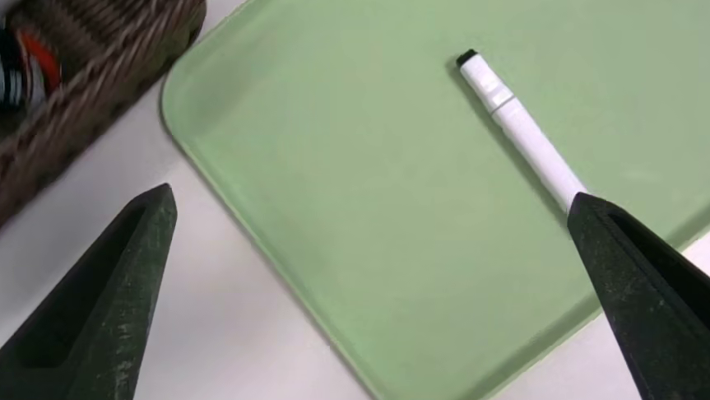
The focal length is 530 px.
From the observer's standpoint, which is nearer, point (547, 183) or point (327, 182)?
point (547, 183)

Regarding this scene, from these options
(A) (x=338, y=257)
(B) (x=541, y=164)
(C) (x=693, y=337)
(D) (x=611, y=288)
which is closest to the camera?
(C) (x=693, y=337)

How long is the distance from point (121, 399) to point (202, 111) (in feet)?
0.876

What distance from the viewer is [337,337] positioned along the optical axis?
1.025ft

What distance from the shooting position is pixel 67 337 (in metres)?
0.077

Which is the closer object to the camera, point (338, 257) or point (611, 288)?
point (611, 288)

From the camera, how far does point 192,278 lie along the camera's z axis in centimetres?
32.5

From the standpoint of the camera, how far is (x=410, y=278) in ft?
1.023

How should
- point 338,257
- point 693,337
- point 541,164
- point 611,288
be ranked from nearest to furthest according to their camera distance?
point 693,337, point 611,288, point 541,164, point 338,257

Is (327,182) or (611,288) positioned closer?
(611,288)

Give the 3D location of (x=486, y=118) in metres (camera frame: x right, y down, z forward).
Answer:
(0.076, -0.047, 0.316)

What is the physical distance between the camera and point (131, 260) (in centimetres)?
9.1

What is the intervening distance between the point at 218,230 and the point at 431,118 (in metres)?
0.147

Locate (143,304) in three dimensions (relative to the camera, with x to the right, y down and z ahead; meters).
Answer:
(-0.040, 0.020, 0.099)

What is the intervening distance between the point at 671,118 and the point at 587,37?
0.066 metres

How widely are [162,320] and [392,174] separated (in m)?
0.169

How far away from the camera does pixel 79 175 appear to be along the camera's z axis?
337 millimetres

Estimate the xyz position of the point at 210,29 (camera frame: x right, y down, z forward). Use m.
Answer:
(-0.092, -0.108, 0.337)

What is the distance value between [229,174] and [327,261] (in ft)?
0.267

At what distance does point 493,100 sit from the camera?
30.2 cm

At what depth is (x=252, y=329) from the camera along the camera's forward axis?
319 millimetres

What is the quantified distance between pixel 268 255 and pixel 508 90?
16.7 centimetres

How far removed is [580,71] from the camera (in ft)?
1.029
